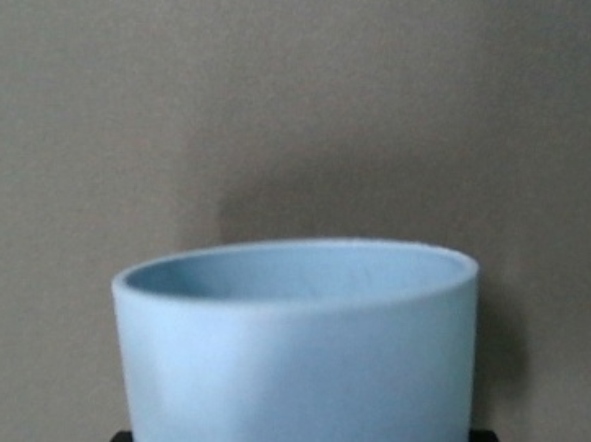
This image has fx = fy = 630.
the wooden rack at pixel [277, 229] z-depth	not in view
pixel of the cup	[299, 433]
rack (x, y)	not in view
